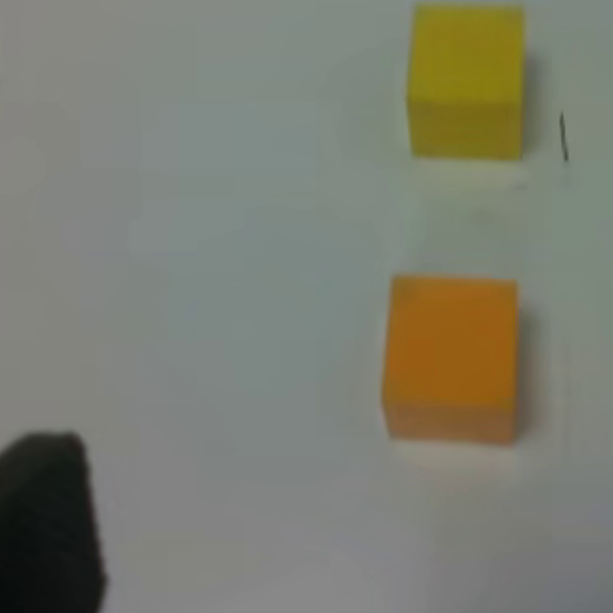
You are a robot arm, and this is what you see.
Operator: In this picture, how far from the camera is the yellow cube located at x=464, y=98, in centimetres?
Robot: about 33.6cm
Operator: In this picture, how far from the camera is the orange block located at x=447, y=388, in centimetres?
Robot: about 29.6cm
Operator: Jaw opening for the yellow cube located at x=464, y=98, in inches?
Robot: about 1.4in
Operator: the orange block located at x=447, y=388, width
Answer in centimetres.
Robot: about 3.5cm
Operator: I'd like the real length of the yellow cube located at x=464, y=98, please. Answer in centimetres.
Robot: about 4.8cm
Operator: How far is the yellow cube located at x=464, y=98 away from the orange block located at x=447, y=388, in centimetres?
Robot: about 8.9cm
